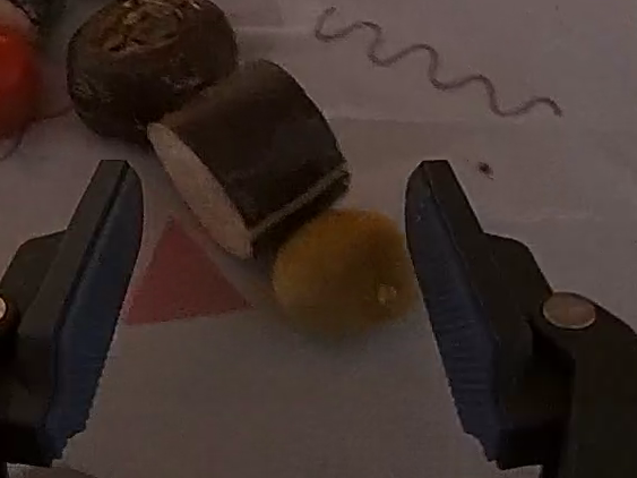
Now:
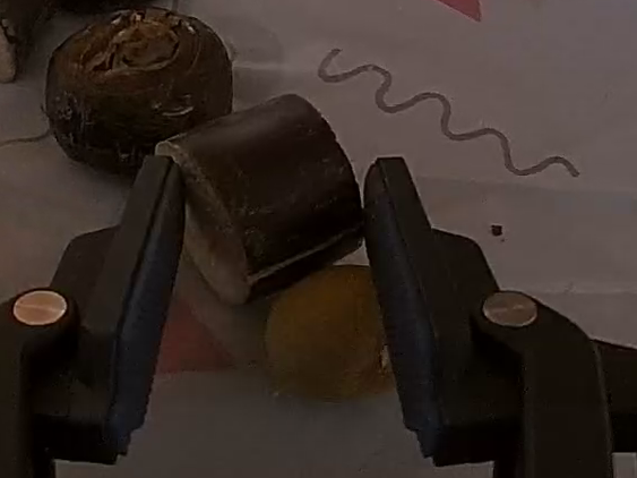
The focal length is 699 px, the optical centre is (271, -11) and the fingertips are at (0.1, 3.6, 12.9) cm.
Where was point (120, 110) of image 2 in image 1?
[133, 86]
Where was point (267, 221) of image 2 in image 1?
[253, 181]
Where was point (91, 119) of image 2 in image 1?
[108, 95]
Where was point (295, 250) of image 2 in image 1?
[284, 203]
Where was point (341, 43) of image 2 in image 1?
[334, 3]
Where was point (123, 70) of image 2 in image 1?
[135, 49]
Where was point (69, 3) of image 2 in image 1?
out of view
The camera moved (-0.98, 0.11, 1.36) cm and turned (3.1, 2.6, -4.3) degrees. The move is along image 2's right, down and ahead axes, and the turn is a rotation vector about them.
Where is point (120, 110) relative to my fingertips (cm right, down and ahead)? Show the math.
In image 1: (133, 86)
Lens distortion: small
With the camera's turn undone = (133, 86) rotated by (-3.1, -2.6, 4.3) degrees = (90, 114)
Disparity in x = 90 − 120 = -30 px
Pixels from centre = 90 − 271 = -181 px
Depth = (focal length × move right − pixels from centre × move ahead) ÷ disparity = (699 × (-0.98) − (-181) × 1.36) ÷ (-30) = (-685.02 − (-246.16)) ÷ (-30) = -438.86 ÷ (-30) = 14.6 cm
Right of the camera = (x − centre x) × depth ÷ focal length = (120 − 271) × 14.6 ÷ 699 = -3.2 cm
Down from the camera = (y − centre y) × depth ÷ focal length = (110 − (-11)) × 14.6 ÷ 699 = 2.5 cm
Offset = (right, down, depth) − fingertips = (-3.2, 2.5, 14.6) − (0.1, 3.6, 12.9) = (-3.3, -1.1, 1.7) cm
Between the fingers? no
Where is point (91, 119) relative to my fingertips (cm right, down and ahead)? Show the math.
In image 1: (108, 95)
Lens distortion: small
With the camera's turn undone = (108, 95) rotated by (-3.1, -2.6, 4.3) degrees = (63, 121)
Disparity in x = 63 − 91 = -28 px
Pixels from centre = 63 − 271 = -208 px
Depth = (focal length × move right − pixels from centre × move ahead) ÷ disparity = (699 × (-0.98) − (-208) × 1.36) ÷ (-28) = (-685.02 − (-282.88)) ÷ (-28) = -402.14 ÷ (-28) = 14.4 cm
Right of the camera ≈ -3.9 cm
Down from the camera ≈ 2.8 cm
Offset = (right, down, depth) − fingertips = (-3.9, 2.8, 14.4) − (0.1, 3.6, 12.9) = (-4.0, -0.8, 1.5) cm
Between the fingers? no
